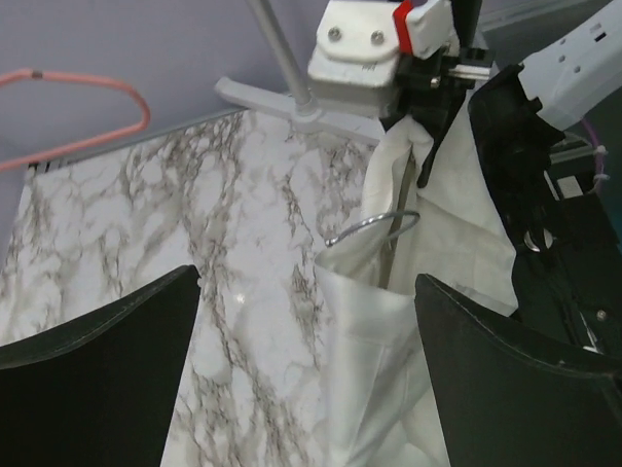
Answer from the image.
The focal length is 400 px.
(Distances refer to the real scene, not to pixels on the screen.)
The distance of point (324,42) from point (521,265) is about 376 millimetres.
Measured in 3D, the distance from point (6,156) to point (417,172) is 784 millimetres.
The depth at point (417,172) is 297 millimetres.
Point (396,443) and point (245,301) differ in depth, and the closer of them is point (396,443).
Ranking point (521,265) and point (6,156) by depth, the farther comes out as point (6,156).
From the viewpoint of this photo, point (362,20) is 178 millimetres away.
As the crow flies, point (396,443) to point (245,301) is 275 millimetres.
From where the picture was taken, point (324,42) is about 179 millimetres away.
